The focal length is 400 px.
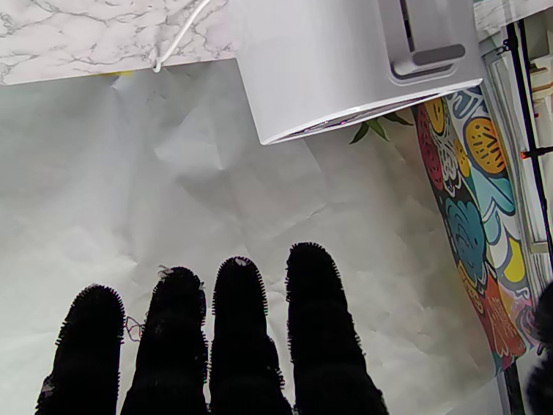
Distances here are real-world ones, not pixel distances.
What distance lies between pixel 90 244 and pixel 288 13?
2.235 feet

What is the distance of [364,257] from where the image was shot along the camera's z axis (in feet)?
3.479

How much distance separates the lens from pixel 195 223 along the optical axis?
3.113 ft

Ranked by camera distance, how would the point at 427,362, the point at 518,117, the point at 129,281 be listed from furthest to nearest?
the point at 518,117, the point at 427,362, the point at 129,281

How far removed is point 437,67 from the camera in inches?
10.93

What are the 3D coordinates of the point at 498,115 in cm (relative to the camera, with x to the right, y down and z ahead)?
(70.2, -29.4, 132.9)

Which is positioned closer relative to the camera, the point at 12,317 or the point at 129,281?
the point at 12,317

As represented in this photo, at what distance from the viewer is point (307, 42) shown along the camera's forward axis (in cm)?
28.0

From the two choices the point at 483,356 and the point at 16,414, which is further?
the point at 483,356

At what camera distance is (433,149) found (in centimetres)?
126.6

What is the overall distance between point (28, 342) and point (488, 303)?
47.96 inches

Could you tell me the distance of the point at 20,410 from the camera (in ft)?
2.320

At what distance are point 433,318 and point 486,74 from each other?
2.646 ft

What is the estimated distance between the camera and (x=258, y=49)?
367mm

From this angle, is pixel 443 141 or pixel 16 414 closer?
pixel 16 414

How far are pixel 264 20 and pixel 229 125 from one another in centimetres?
68.4

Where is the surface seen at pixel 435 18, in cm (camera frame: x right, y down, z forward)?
(10.7, -12.9, 27.9)

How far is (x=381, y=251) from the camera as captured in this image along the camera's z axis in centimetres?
108.5

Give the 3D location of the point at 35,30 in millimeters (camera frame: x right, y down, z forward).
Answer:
(-247, -182, 386)

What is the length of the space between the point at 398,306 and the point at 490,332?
0.361 m

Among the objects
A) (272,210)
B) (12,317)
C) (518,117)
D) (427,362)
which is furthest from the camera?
(518,117)

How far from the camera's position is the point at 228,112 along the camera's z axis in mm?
1008

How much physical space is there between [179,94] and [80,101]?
0.249 m
